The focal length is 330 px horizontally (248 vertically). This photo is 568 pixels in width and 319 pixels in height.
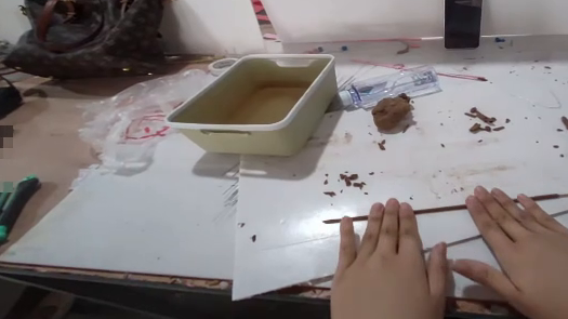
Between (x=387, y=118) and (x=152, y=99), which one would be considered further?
(x=152, y=99)

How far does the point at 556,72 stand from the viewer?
1.647 feet

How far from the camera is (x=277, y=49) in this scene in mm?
835

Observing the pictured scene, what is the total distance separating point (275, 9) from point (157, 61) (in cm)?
32.4

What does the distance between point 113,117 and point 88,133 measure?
0.057 metres

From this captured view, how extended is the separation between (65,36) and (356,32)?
650 mm

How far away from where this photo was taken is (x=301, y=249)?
1.359 ft

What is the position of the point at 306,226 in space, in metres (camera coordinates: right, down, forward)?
(0.031, 0.101, 0.431)

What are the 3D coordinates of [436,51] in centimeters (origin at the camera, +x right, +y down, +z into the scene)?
(33.6, -31.8, 65.9)

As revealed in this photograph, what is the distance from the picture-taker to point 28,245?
575 mm

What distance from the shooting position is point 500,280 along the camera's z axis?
0.287 metres

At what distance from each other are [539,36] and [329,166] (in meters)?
0.647

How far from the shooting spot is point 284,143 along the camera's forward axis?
0.481m

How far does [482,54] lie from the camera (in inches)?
23.81

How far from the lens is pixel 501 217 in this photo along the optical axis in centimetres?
33.9

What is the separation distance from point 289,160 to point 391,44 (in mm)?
485

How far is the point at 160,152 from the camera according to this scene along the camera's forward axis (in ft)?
2.102

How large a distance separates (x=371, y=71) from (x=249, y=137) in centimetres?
33.7

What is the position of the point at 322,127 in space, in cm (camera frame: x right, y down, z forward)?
(6.2, -6.7, 55.0)
